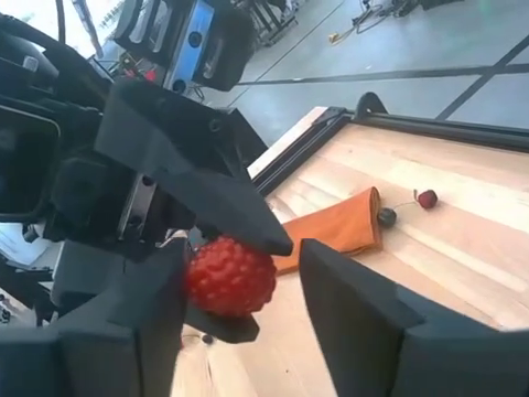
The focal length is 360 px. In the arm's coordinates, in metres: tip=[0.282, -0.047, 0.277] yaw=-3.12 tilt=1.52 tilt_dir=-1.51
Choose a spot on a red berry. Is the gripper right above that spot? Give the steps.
Red berry: at (427, 199)
Where the gripper would land: below the image
Error right in the image ≈ 0.119 m
Error up in the image ≈ 0.317 m
Image right, in the arm's axes = (cos(yaw), sin(yaw)) = (cos(-3.12), sin(-3.12)) = (-1.000, -0.022)
Image up, in the arm's axes = (-sin(yaw), cos(yaw)) = (0.022, -1.000)
Move = error right × image right + error up × image up = 0.119 × (-1.000, -0.022) + 0.317 × (0.022, -1.000) = (-0.112, -0.320) m
New position = tip + move = (0.282, -0.047) + (-0.112, -0.320) = (0.170, -0.367) m
Distance to move = √((-0.112)² + (-0.320)²) = 0.339 m
Lined up (within 0.02 m)? 0.339 ≥ 0.02, so no
